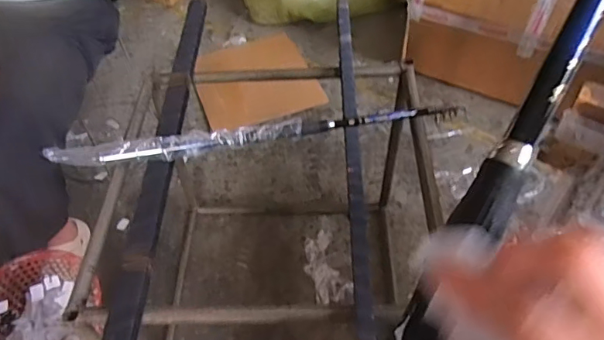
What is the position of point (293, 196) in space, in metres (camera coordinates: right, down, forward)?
(-0.027, 0.074, 1.374)

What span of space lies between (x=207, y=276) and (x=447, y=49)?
0.959 m

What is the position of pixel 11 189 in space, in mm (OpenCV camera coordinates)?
(-577, 38, 939)

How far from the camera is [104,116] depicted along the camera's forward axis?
1559 mm

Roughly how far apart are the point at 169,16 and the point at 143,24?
106mm

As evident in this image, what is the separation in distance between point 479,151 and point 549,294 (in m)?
1.334

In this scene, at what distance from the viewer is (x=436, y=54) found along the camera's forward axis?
1520mm

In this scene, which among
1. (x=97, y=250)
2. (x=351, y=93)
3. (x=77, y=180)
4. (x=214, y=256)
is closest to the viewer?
(x=97, y=250)

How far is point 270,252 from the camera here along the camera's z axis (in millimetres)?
1264

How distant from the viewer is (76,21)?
39.90 inches

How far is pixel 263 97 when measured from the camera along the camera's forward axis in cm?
160.6

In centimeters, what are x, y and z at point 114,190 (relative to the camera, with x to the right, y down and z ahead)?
(-31.4, 3.5, 80.4)

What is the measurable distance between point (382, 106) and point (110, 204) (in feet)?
3.309

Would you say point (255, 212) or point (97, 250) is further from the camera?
point (255, 212)

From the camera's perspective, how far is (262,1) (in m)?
1.806

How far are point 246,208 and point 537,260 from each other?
1.182 metres

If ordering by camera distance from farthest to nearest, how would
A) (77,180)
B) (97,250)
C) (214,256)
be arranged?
(77,180) > (214,256) > (97,250)

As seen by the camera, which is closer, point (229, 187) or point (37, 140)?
point (37, 140)

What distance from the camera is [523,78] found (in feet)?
4.641

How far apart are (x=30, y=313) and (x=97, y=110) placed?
0.753 metres

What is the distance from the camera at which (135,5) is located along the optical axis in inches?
76.92

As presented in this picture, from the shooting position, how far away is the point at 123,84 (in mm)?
1665

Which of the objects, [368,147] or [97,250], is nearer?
[97,250]
